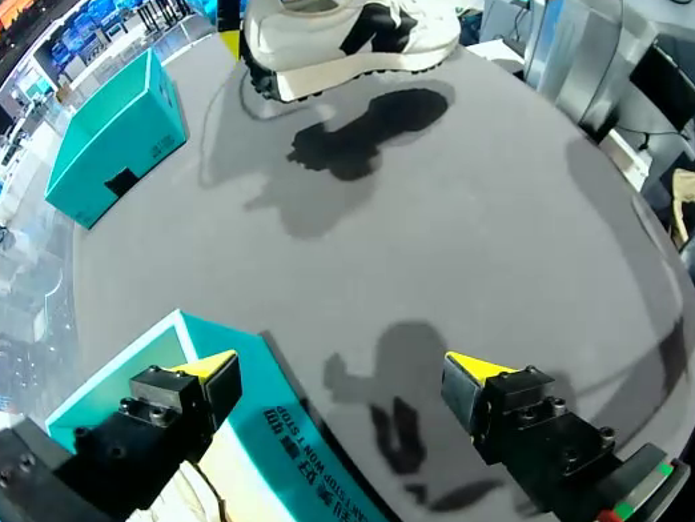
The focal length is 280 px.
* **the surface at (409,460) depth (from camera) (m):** 0.227
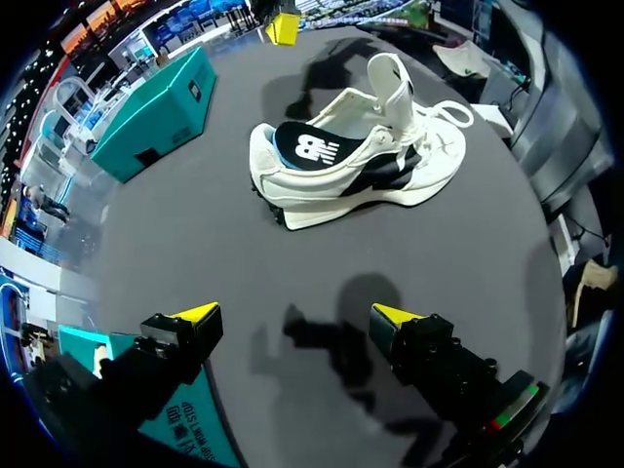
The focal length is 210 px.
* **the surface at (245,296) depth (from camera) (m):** 0.236
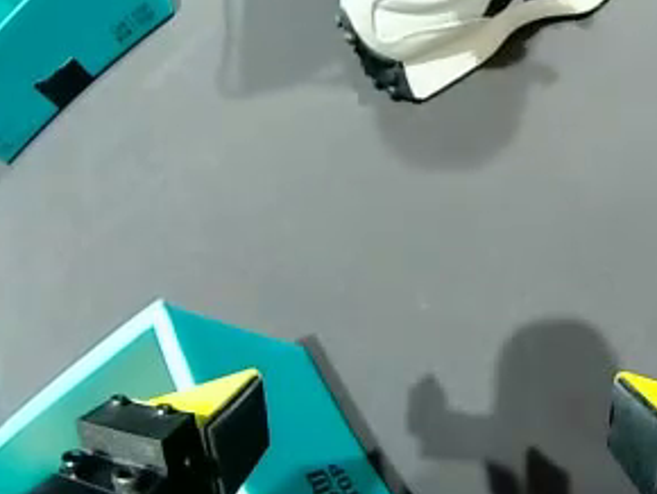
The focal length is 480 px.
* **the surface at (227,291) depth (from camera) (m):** 0.344
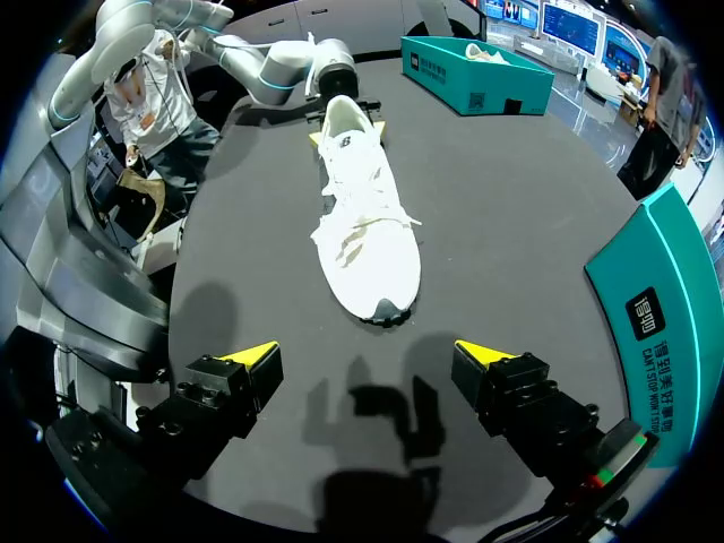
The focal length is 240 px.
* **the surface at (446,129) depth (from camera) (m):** 0.410
